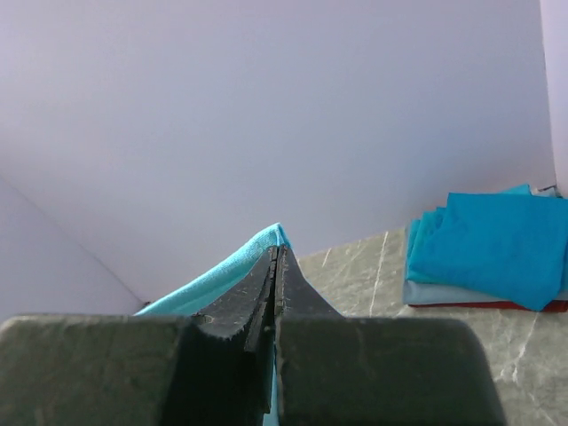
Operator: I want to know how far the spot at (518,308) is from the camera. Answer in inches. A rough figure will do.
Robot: ~22 inches
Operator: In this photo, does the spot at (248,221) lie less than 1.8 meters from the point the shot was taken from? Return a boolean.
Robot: True
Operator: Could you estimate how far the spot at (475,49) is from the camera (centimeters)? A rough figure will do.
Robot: ~59 centimeters
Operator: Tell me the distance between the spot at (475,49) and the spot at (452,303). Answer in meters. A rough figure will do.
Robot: ~0.44 meters
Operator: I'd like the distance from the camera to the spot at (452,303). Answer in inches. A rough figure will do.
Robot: ~24 inches
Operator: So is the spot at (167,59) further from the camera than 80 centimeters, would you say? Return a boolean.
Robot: False
